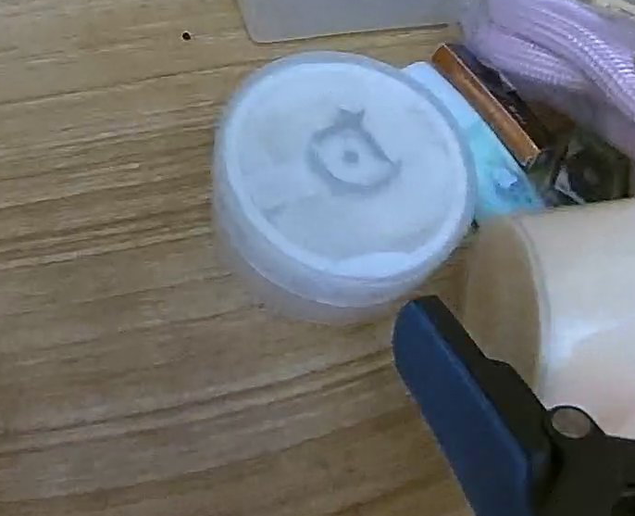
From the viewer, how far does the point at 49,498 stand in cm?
11.3

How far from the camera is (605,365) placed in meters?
0.10

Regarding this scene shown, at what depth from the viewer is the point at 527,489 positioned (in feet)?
0.24

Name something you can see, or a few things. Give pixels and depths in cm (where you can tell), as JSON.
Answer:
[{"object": "pink cord", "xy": [631, 92]}, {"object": "round frosted jar", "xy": [340, 184], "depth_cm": 12.9}]

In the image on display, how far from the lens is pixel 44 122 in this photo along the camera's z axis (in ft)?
0.49

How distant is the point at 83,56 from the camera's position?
16.2 centimetres

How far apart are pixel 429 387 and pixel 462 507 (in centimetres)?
5.1

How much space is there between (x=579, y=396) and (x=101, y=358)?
10.6cm

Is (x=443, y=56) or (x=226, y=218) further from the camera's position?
(x=443, y=56)

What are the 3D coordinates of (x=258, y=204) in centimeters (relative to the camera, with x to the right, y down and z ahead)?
(-1.3, -1.2, 12.2)

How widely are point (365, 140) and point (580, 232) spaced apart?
56mm

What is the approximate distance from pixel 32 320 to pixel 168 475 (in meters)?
0.05

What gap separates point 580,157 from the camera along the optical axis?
169mm

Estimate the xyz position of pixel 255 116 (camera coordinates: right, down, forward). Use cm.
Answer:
(-1.4, -3.3, 13.1)

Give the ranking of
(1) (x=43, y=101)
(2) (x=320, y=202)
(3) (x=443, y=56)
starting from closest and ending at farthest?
(2) (x=320, y=202) < (1) (x=43, y=101) < (3) (x=443, y=56)

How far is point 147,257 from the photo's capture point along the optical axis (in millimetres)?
141

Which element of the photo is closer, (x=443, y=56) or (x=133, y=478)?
(x=133, y=478)

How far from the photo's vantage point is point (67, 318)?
130 mm
